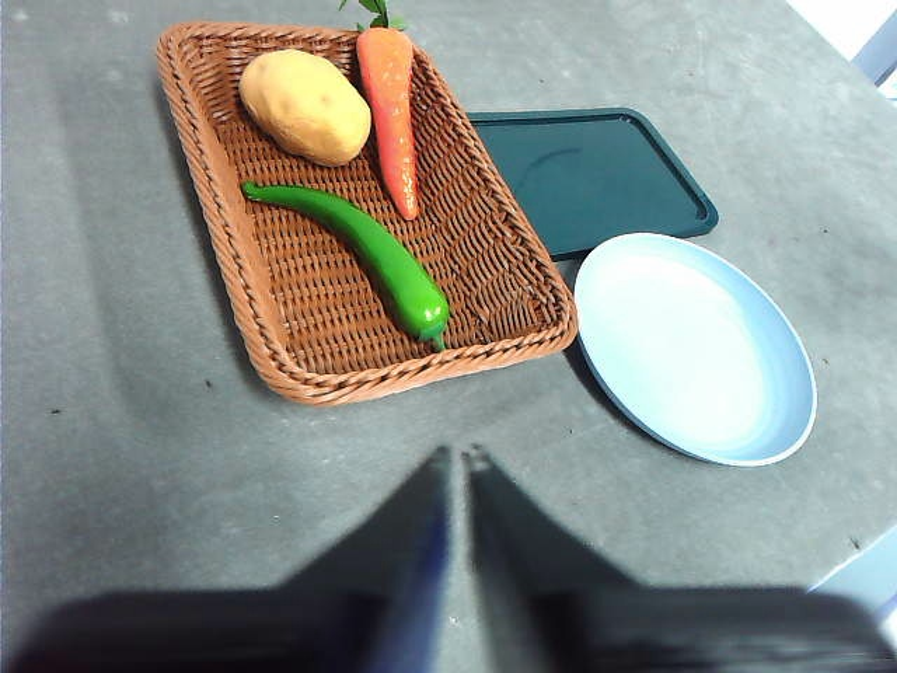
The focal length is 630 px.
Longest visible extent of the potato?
around 8.9 centimeters
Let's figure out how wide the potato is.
It's about 6.3 centimeters across.
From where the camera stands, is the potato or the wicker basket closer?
The nearer one is the wicker basket.
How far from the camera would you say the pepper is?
Approximately 40.0 centimeters.
